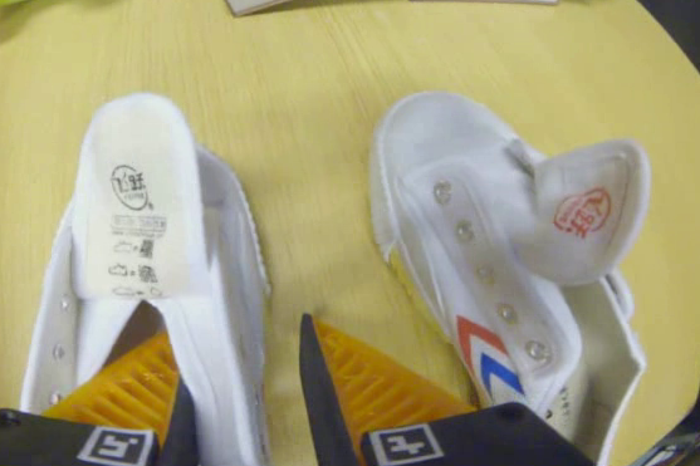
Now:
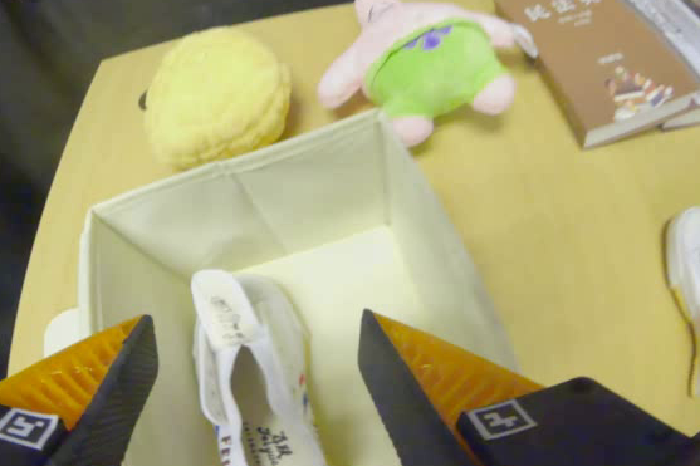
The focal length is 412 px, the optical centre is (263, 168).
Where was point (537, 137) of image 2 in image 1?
[164, 5]
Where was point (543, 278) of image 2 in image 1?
hidden
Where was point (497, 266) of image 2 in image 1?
[21, 178]
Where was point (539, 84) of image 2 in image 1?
out of view
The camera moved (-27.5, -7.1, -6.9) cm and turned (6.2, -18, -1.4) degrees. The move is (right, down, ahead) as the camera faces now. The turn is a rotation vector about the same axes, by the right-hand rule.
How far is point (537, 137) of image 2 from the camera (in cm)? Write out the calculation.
Same point in image 1: (164, 5)
Lens distortion: too large to triangulate
Estimated depth ≈ 37.1 cm
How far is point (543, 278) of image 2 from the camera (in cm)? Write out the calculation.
Same point in image 1: hidden, so can't triangulate
Estimated depth ≈ 29.3 cm
